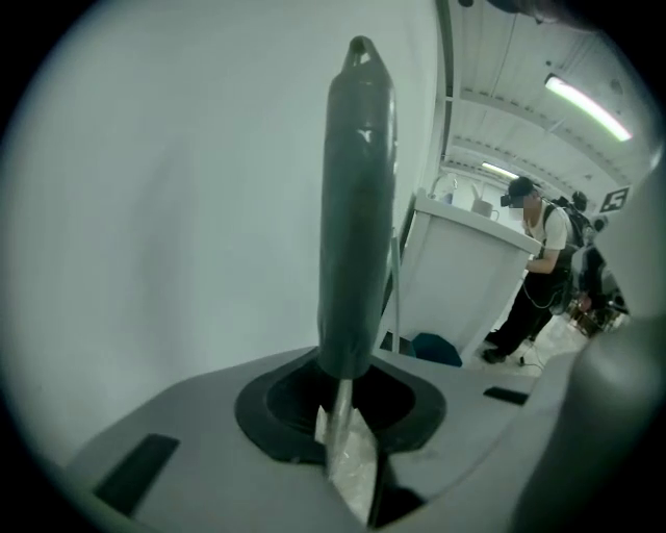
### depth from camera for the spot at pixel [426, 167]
62.5 cm

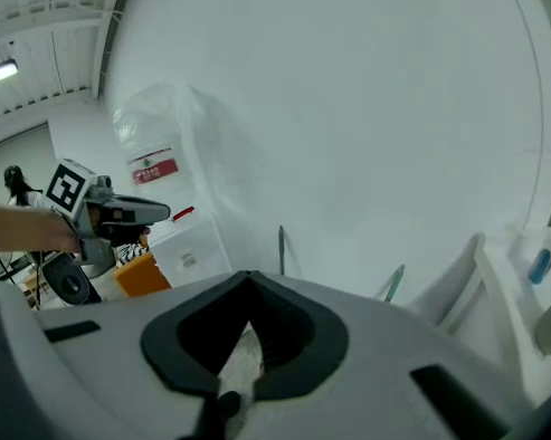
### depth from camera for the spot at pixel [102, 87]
124.6 cm

